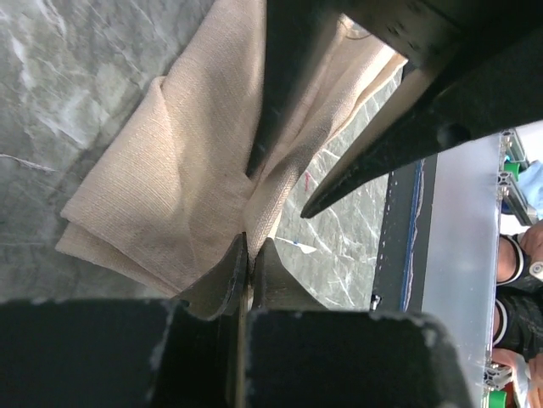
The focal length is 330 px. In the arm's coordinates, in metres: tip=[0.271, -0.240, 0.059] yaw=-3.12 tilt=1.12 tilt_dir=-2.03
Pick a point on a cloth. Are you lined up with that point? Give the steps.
Cloth: at (170, 187)
Going straight down, the gripper lands at: (212, 241)
Offset right in the picture ≈ -0.030 m
Offset up in the picture ≈ 0.026 m
Picture right, in the arm's axes = (cos(yaw), sin(yaw)) = (cos(-3.12), sin(-3.12)) = (-1.000, -0.022)
Picture up, in the arm's axes = (-sin(yaw), cos(yaw)) = (0.022, -1.000)
Move = offset right × picture right + offset up × picture up = -0.030 × (-1.000, -0.022) + 0.026 × (0.022, -1.000) = (0.031, -0.025) m
New position = tip + move = (0.271, -0.240) + (0.031, -0.025) = (0.302, -0.265) m
Length of the move = √(0.031² + (-0.025)²) = 0.040 m
Lined up (within 0.02 m)? 0.040 ≥ 0.02, so no
